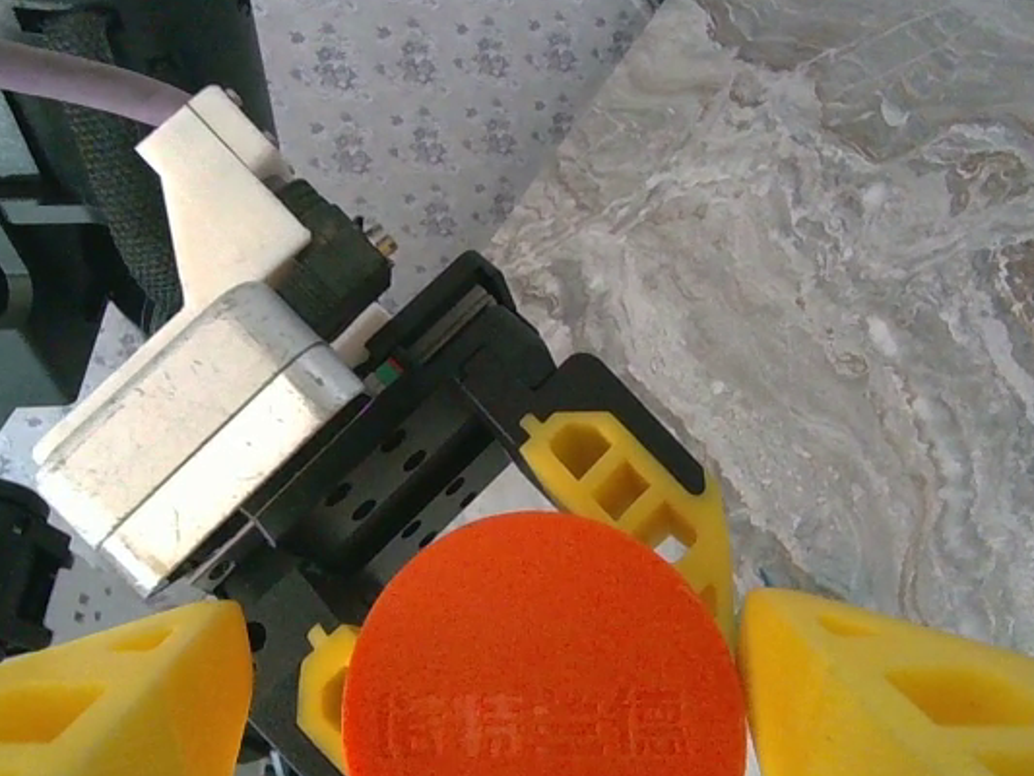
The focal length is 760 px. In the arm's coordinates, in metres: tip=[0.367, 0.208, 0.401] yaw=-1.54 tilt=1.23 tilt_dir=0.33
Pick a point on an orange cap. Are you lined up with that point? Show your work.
Orange cap: pixel (540, 668)
Where the gripper would land if lowered straight down: (492, 631)
Offset right in the image: about 0.008 m
Offset up in the image: about -0.006 m
Image right, in the arm's axes = (cos(yaw), sin(yaw)) = (cos(-1.54), sin(-1.54)) = (0.031, -1.000)
Image up, in the arm's axes = (-sin(yaw), cos(yaw)) = (1.000, 0.031)
Move = offset right * image right + offset up * image up = 0.008 * (0.031, -1.000) + (-0.006) * (1.000, 0.031) = (-0.006, -0.008) m
Goal = tip + move = (0.367, 0.208) + (-0.006, -0.008) = (0.361, 0.200) m
Distance to move = sqrt((-0.006)^2 + (-0.008)^2) = 0.010 m
Lined up (within 0.02 m)? 0.010 < 0.02, so yes
